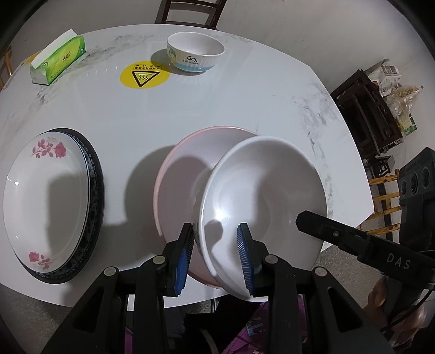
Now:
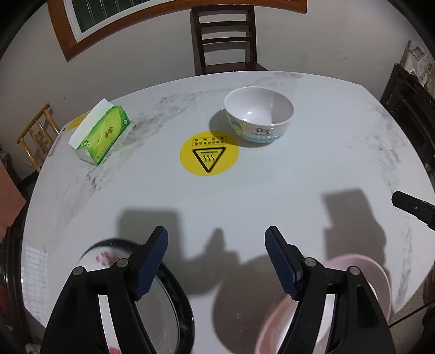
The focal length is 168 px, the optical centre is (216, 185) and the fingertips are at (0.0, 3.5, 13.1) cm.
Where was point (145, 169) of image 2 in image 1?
[89, 84]
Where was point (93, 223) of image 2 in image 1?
[35, 131]
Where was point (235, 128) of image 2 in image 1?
[170, 57]
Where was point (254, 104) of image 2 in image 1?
[194, 46]
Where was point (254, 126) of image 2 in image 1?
[186, 54]
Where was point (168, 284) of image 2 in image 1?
[88, 162]
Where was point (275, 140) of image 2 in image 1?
[202, 71]
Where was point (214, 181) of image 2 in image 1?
[142, 92]
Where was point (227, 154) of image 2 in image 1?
[159, 76]
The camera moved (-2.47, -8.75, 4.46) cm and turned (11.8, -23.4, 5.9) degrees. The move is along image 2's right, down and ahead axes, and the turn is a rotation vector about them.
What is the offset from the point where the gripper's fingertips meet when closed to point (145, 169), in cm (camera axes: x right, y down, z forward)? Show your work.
Same point in image 1: (89, 84)
Lens distortion: too large to triangulate
Depth by eye ~ 27.0 cm
Right of the camera ~ -12.3 cm
Down from the camera ~ -2.6 cm
From the fingertips = (right, down, depth) - fingertips = (-12.3, -2.6, 27.0) - (0.0, 3.5, 13.1) = (-12.3, -6.1, 13.9) cm
Between the fingers? no
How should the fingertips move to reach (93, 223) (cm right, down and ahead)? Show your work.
Same point in image 1: (35, 131)
Lens distortion: too large to triangulate
Depth by eye ~ 22.8 cm
Right of the camera ~ -21.3 cm
Down from the camera ~ 6.7 cm
From the fingertips = (right, down, depth) - fingertips = (-21.3, 6.7, 22.8) - (0.0, 3.5, 13.1) = (-21.3, 3.2, 9.7) cm
Between the fingers? no
